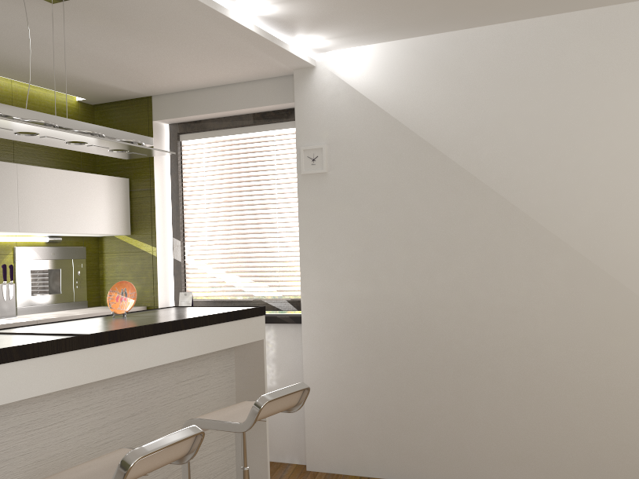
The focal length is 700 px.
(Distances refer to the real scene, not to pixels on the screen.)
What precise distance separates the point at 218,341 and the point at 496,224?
5.74 feet

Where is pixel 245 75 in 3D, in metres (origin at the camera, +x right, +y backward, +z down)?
(-0.50, -4.77, -1.11)

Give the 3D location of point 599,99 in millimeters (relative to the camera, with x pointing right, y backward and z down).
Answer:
(1558, -3877, -780)

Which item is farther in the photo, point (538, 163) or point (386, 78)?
point (386, 78)

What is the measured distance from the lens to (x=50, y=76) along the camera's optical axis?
464 cm

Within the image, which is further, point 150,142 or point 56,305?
point 56,305

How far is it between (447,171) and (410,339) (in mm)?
1057

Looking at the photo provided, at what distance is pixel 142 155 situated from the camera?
368cm

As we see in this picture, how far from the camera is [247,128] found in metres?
5.14

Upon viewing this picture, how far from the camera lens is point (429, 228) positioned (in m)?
4.27

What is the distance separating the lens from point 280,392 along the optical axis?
9.66 feet

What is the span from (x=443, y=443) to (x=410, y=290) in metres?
0.95

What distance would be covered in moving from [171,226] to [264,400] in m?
2.86

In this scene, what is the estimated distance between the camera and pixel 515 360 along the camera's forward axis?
405 cm

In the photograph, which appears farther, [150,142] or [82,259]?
[82,259]

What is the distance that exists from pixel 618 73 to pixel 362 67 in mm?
1522

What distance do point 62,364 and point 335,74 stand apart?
2.66 m

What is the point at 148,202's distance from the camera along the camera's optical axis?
5.28 m

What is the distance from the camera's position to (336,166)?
4529mm

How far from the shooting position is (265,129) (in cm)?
507

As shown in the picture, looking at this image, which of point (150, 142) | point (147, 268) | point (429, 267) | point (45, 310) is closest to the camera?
point (150, 142)

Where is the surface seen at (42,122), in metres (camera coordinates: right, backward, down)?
(-1.16, -2.93, -0.49)

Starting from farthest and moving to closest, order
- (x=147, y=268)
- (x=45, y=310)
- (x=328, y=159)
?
1. (x=147, y=268)
2. (x=45, y=310)
3. (x=328, y=159)
